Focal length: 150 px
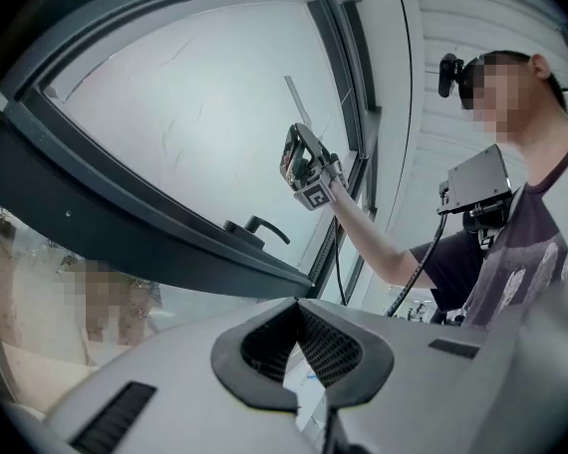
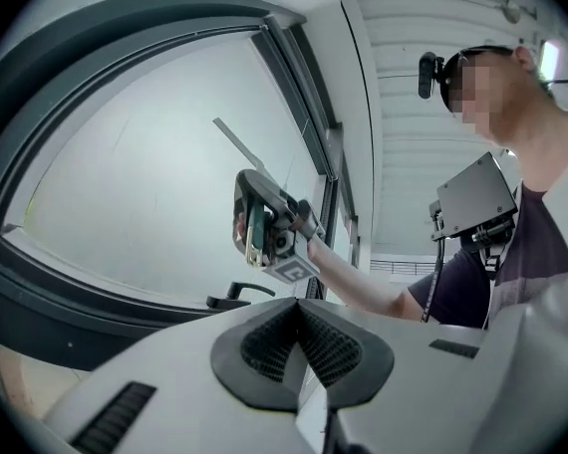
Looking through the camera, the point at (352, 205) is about 88.5 inches away.
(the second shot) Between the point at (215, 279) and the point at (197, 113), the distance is 13.8 inches.
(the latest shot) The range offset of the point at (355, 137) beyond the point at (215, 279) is 37.3 inches.
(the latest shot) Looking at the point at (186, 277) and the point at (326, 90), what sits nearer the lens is the point at (186, 277).
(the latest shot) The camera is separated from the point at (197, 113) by 9.7 inches.
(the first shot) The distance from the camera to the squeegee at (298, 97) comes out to 14.3 inches.
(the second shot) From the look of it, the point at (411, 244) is 127.7 inches from the camera.
